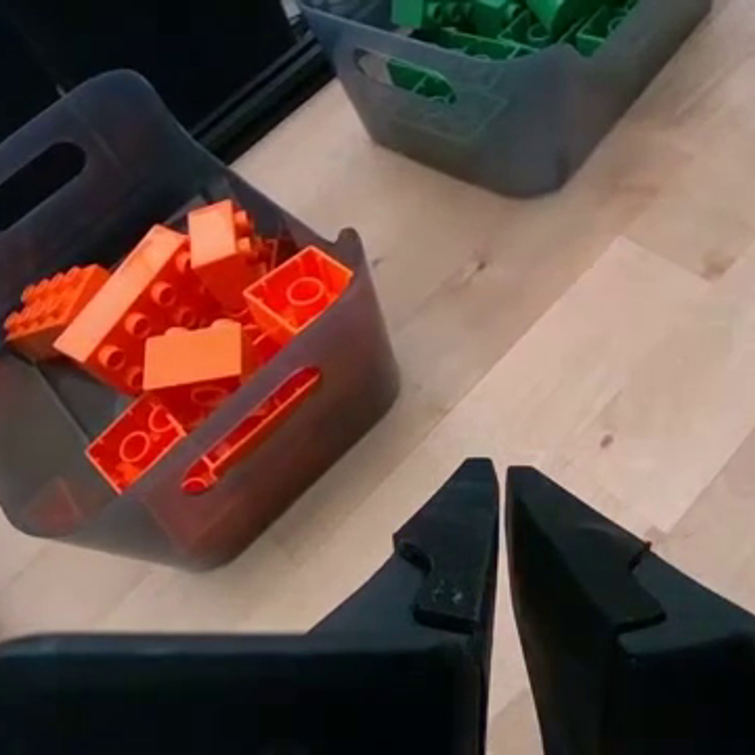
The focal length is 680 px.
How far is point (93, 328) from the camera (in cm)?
26.3
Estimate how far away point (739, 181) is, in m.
0.299
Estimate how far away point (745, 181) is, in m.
0.298
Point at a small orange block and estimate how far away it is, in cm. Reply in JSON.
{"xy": [303, 286], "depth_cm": 24.2}
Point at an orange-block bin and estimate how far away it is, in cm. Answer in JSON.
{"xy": [200, 359], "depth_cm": 21.9}
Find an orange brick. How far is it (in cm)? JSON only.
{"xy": [231, 252], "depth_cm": 26.8}
